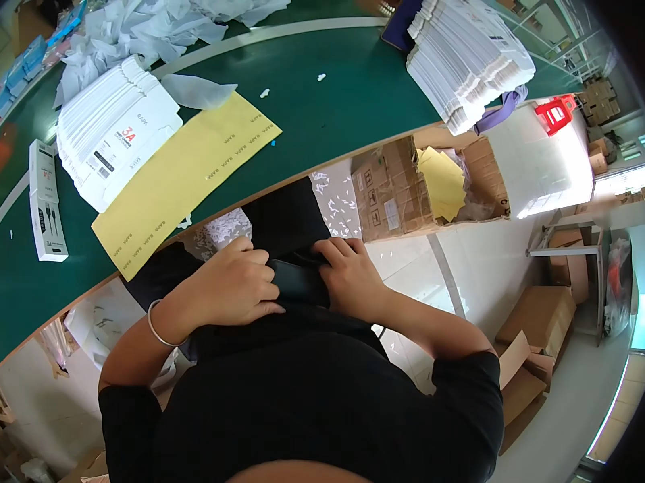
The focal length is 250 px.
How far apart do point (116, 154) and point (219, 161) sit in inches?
6.48

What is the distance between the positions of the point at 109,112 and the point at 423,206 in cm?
74.8

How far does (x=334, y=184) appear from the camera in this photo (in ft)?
3.751

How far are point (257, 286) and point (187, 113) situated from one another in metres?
0.286

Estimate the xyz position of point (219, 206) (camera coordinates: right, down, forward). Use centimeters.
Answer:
(-13.9, -4.8, 31.4)

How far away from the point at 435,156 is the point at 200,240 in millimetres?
1043

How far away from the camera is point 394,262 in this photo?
118.7cm

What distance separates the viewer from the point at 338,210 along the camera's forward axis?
3.710ft

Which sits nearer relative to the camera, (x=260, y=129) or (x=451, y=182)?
(x=260, y=129)

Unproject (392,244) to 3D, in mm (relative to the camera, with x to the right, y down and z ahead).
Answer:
(338, 15, 1168)

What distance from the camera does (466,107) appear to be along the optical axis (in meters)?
0.354

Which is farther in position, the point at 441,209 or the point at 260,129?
the point at 441,209

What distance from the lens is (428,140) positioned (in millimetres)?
875

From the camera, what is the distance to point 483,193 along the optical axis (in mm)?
835

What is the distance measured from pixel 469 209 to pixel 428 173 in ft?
0.729

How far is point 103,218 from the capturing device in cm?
26.4

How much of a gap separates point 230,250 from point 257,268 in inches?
1.64

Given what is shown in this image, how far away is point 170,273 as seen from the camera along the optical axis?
0.537m

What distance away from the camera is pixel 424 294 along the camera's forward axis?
119.9cm

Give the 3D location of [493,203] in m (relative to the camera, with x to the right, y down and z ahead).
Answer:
(0.663, -0.146, 0.777)
